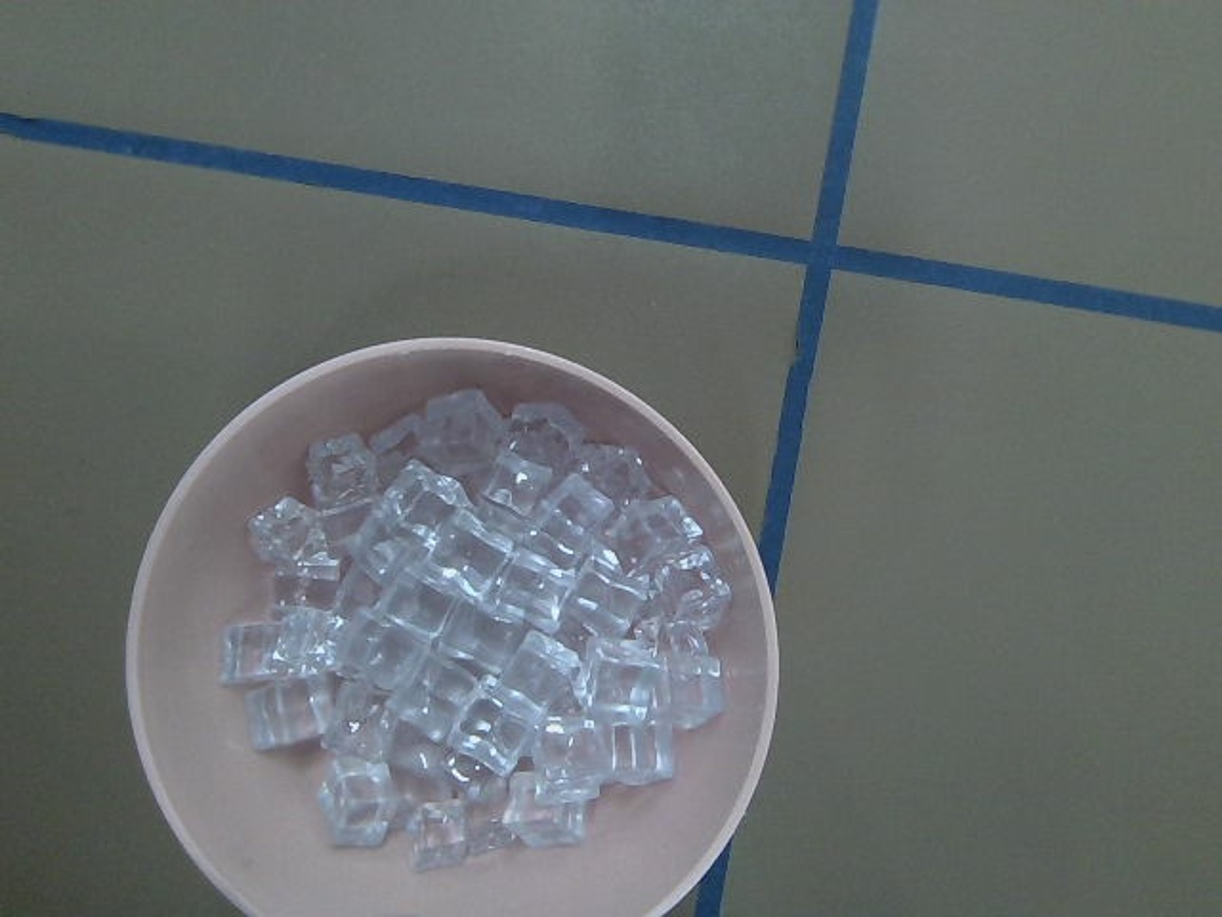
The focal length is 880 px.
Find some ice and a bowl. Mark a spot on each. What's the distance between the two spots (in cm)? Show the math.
Ice: at (358, 797), depth ≈ 31.4 cm
Bowl: at (239, 807), depth ≈ 29.7 cm
Difference across the image ≈ 3.5 cm
Depth difference = 31.4 - 29.7 = 1.7 cm
Distance = sqrt(difference across the image^2 + depth difference^2) = sqrt(3.5^2 + 1.7^2) = 3.9 cm
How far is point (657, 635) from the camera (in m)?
0.313
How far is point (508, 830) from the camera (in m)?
0.322
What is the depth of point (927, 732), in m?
0.364
